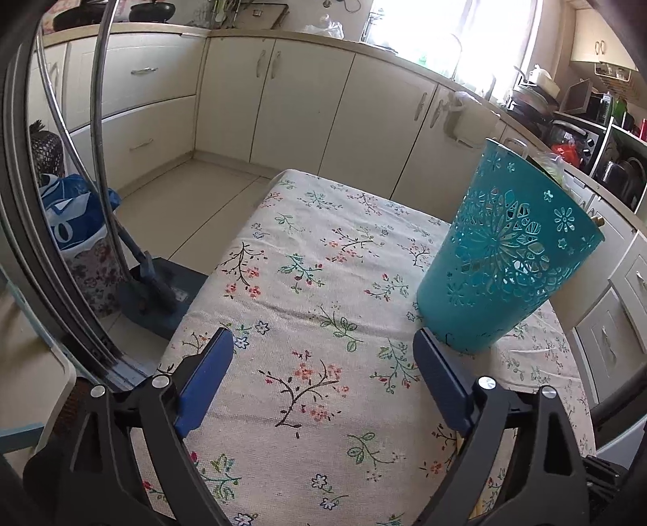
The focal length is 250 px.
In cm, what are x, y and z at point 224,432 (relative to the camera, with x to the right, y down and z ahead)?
(-5.1, 9.0, 10.2)

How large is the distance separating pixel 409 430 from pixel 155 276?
0.572 metres

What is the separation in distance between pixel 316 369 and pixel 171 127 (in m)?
1.289

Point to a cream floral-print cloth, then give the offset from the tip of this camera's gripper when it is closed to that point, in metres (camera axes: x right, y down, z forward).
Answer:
[323, 283], offset (0.002, -0.018, 0.077)

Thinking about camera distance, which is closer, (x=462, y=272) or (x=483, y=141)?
(x=462, y=272)

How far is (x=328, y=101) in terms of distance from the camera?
3.056 ft

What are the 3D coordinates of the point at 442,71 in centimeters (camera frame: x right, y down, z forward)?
(74.8, -118.9, 106.1)

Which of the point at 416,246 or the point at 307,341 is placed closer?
the point at 307,341

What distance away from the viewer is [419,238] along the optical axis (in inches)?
12.47

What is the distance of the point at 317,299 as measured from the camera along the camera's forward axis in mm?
193

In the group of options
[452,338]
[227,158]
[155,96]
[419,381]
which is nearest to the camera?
[419,381]

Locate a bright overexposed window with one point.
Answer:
[445, 28]

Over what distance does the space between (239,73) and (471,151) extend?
3.758ft

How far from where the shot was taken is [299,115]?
3.274 feet

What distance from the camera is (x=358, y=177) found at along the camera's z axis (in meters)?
1.135

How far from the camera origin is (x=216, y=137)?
113.1 cm

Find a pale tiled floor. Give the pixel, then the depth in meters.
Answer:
(182,198), 0.958 meters

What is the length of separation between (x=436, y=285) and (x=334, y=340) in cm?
10.1

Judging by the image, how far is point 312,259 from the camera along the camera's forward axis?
226 mm

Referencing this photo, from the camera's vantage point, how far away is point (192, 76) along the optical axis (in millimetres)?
855
